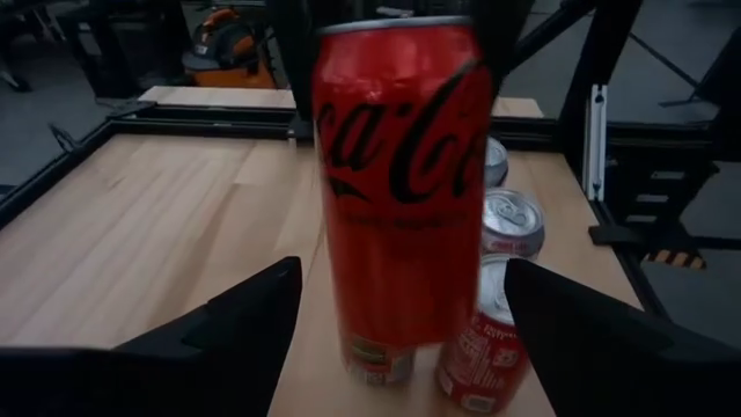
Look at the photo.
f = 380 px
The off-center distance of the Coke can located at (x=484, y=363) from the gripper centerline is 0.060 meters to the right.
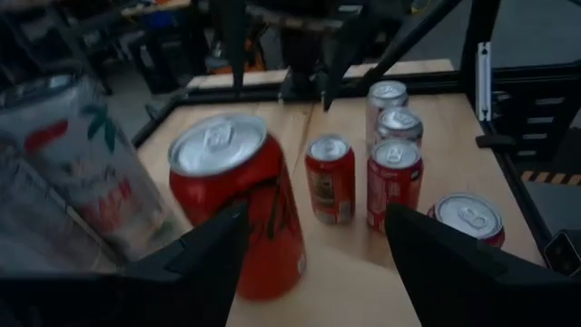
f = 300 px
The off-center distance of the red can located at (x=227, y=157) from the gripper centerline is 0.042 meters to the left.
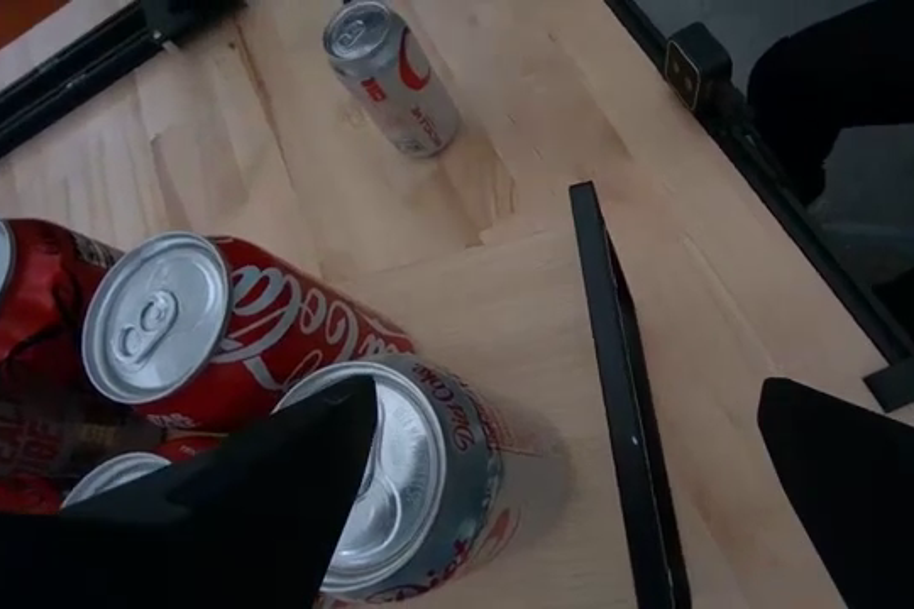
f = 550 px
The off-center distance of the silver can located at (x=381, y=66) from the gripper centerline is 0.113 meters to the left.
